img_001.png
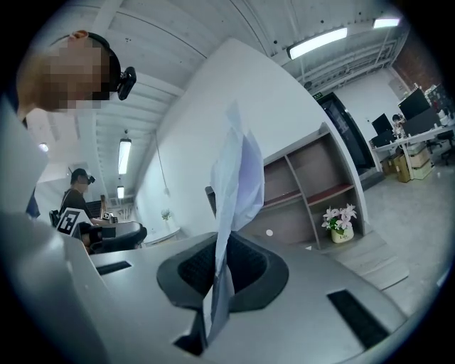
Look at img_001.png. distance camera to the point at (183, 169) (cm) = 128.0
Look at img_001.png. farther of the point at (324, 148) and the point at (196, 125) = point at (196, 125)
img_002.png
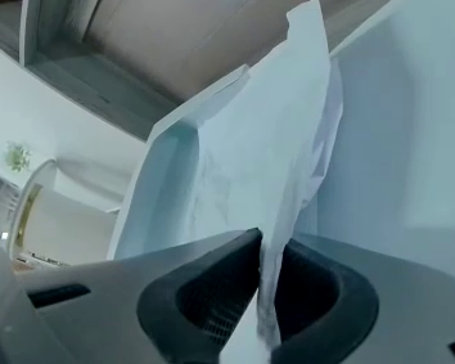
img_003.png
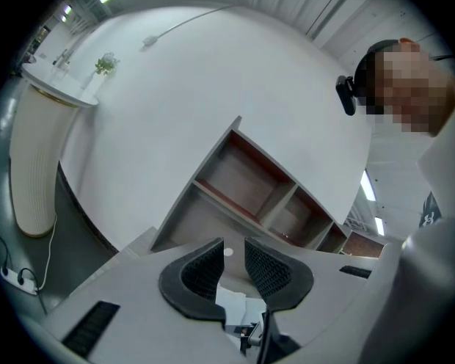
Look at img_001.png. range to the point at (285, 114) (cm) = 57.6
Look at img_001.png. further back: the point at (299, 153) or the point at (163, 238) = point at (163, 238)
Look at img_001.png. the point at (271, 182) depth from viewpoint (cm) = 67.2
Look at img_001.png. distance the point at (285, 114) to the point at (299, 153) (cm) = 27.4
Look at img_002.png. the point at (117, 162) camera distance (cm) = 91.5
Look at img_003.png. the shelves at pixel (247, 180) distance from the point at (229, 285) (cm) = 52.0
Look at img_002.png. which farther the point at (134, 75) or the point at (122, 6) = point at (134, 75)
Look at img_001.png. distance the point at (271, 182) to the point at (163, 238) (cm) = 111.0
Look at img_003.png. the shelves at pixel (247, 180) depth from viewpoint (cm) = 48.8
